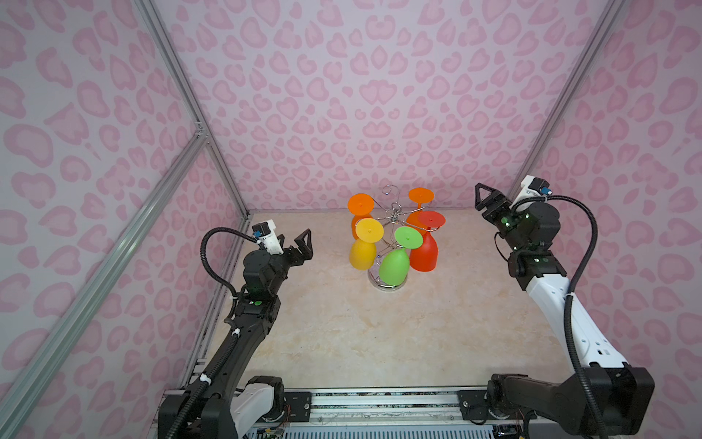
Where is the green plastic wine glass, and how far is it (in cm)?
(408, 239), 70.1 cm
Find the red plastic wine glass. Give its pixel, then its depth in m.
(426, 256), 0.815 m
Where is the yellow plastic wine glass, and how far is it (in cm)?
(363, 248), 79.7 cm
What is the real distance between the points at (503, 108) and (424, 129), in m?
0.27
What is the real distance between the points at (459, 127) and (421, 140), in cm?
13.5
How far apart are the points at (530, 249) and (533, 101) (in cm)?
60.9
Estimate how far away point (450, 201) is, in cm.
122.7
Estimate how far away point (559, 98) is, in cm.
88.2
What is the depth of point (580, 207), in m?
0.61
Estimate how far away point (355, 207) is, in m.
0.78
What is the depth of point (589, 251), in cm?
56.7
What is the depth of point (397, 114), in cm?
94.3
